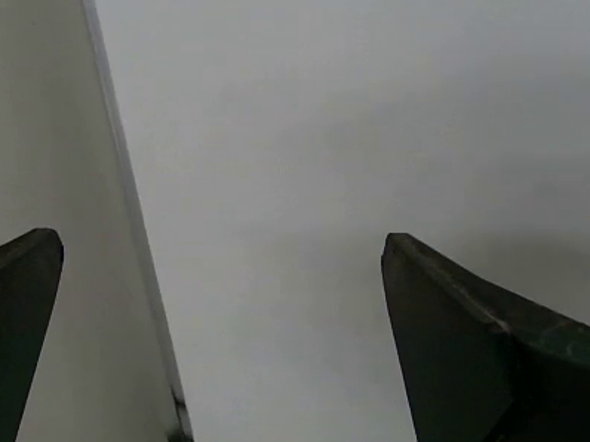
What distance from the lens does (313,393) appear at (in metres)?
0.33

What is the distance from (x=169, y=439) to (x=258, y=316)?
0.18m

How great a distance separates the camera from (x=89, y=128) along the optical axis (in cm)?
40.1

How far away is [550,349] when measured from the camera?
0.258 feet

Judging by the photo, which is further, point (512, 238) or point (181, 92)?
point (181, 92)

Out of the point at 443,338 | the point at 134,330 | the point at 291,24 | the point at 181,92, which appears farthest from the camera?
the point at 134,330

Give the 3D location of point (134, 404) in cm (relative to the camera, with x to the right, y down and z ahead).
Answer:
(-12.4, 14.0, 44.6)

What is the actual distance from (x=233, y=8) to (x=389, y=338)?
179 mm

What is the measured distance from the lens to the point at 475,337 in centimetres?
9.5

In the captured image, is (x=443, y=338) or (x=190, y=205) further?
(x=190, y=205)

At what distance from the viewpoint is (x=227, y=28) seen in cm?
28.3

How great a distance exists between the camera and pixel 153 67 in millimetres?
318

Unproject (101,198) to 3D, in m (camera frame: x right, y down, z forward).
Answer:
(-0.141, -0.017, 0.413)

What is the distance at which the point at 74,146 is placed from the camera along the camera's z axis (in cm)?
39.4

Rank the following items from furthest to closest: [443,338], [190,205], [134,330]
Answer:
[134,330]
[190,205]
[443,338]

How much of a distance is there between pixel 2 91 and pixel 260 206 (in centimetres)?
18.7

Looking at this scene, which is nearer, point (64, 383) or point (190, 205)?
point (190, 205)

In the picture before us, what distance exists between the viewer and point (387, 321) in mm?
291

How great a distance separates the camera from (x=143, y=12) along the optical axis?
1.014 feet

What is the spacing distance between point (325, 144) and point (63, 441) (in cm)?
28.5

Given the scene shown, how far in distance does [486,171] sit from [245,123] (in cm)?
12.1

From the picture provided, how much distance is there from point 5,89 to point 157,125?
0.11 m

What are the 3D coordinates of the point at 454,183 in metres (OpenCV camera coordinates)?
(0.066, -0.016, 0.249)
